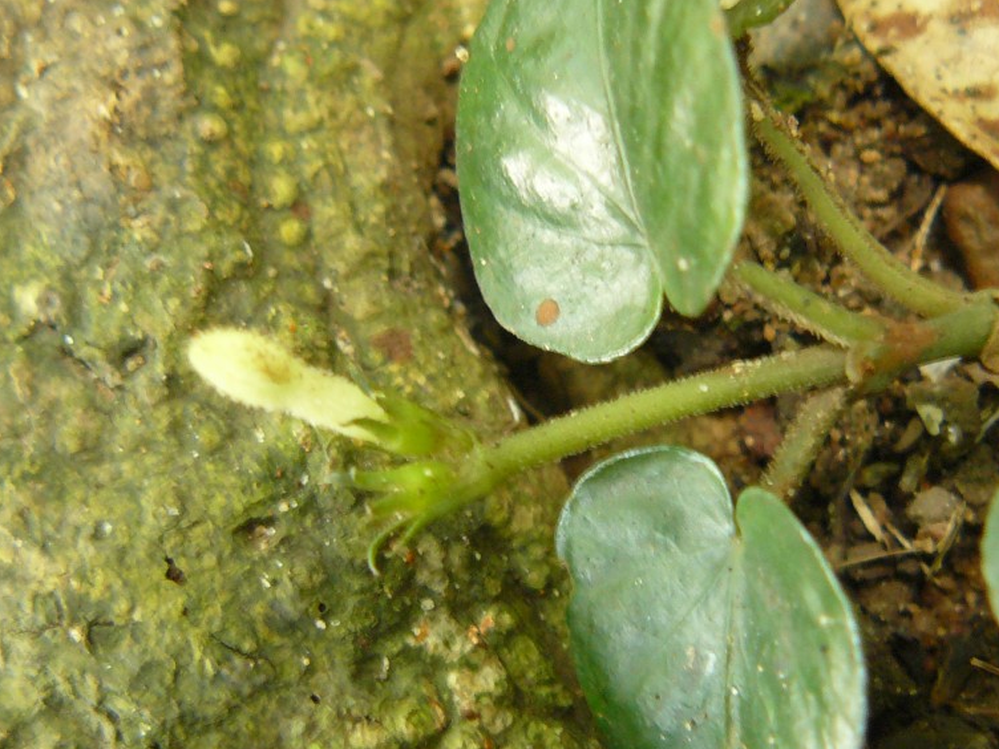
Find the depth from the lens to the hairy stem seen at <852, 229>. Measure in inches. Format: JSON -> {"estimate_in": 4}
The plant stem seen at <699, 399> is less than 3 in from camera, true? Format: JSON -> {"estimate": false}
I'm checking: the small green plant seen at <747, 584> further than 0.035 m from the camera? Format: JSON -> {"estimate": true}
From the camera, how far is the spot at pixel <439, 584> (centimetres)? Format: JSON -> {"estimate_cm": 9}
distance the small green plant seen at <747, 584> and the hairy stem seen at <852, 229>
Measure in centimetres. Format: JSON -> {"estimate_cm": 2}
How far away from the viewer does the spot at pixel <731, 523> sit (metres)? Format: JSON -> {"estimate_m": 0.09}
